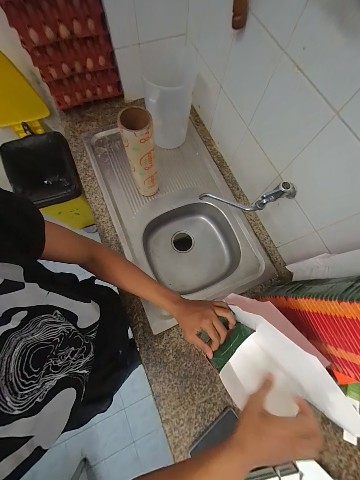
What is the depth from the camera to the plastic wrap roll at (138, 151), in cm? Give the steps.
Edge pixels: (131, 106), (153, 195)
Real span across the line of sight: about 31.1 cm
Span in pixels = sqrt((153 - 131)^2 + (195 - 106)^2) = 92 px
Focal length: about 180 px
Depth = focal length * real span / span in pixels = 180 * 31.1 / 92 = 60.8 cm
